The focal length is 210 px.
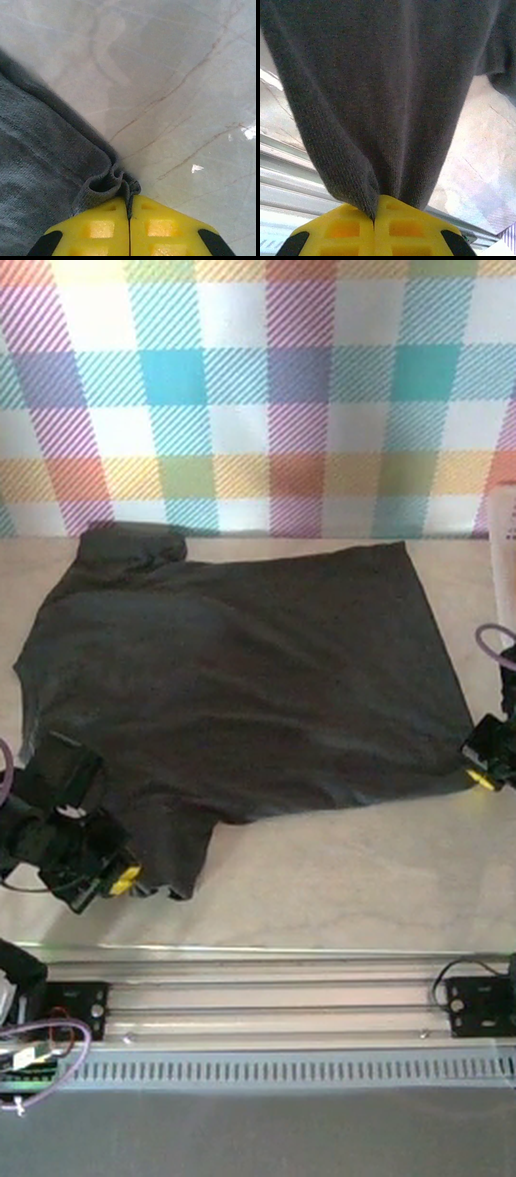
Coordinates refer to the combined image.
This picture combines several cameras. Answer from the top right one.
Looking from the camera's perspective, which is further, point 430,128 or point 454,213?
point 454,213

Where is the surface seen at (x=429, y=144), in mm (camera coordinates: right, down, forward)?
(36, 15, 188)

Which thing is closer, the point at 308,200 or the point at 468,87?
the point at 468,87

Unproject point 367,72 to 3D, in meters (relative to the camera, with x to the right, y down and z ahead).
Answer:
(-0.015, -0.040, 0.151)

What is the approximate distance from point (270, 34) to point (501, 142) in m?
0.31

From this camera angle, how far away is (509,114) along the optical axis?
27.2 cm

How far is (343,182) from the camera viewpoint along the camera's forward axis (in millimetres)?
80

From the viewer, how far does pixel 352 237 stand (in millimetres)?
60

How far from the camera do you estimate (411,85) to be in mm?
175

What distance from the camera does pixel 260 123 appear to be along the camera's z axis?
149 millimetres

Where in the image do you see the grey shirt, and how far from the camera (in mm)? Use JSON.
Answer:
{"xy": [381, 96], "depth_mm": 162}

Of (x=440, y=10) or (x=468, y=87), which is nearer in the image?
(x=440, y=10)

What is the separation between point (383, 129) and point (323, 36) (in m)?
0.08

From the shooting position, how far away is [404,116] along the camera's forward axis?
0.582 feet

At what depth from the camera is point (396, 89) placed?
0.540ft

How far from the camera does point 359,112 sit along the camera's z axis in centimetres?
16.1

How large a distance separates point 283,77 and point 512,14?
0.18 m
